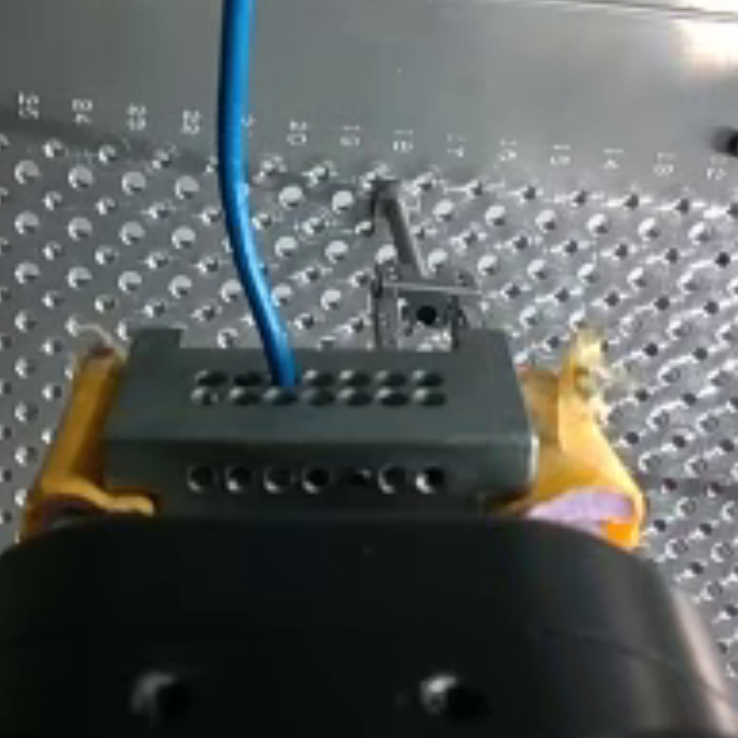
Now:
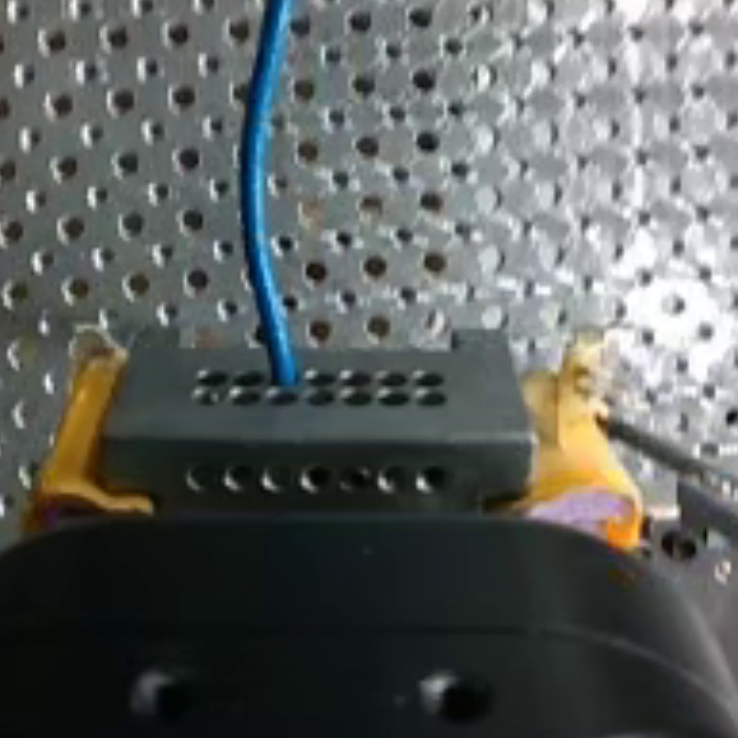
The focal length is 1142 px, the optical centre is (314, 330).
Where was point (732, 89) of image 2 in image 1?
out of view
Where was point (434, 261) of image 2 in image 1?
out of view
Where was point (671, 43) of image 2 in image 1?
out of view
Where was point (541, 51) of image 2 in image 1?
out of view
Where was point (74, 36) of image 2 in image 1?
out of view
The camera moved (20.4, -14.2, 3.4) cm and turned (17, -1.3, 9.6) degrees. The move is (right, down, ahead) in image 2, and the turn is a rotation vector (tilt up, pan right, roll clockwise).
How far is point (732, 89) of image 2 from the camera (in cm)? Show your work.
In image 1: out of view, so can't triangulate
Depth ≈ 37.9 cm
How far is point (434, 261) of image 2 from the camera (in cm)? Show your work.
In image 1: out of view, so can't triangulate
Depth ≈ 38.4 cm
